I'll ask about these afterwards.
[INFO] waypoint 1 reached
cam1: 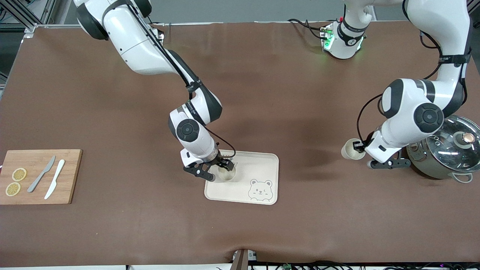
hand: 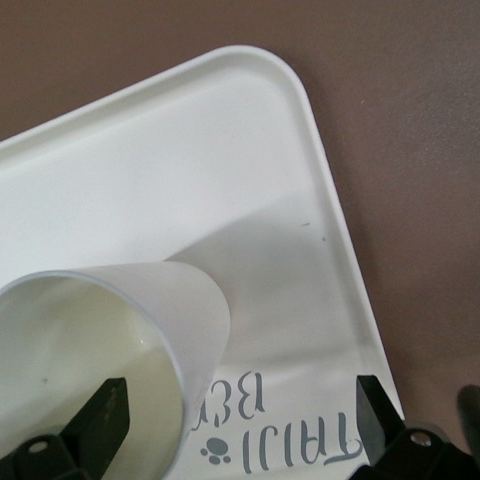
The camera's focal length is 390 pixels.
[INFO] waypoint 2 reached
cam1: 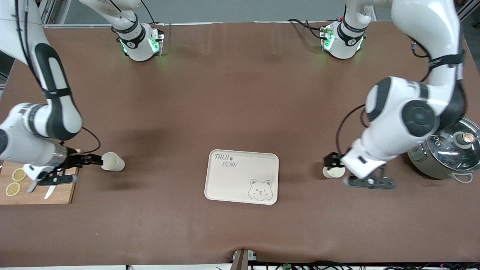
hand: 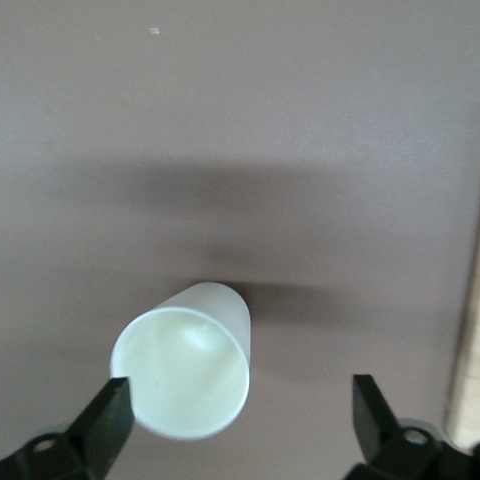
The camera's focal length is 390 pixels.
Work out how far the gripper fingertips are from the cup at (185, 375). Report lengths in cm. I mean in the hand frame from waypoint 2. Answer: 10.9
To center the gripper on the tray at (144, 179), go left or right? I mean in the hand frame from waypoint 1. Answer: left
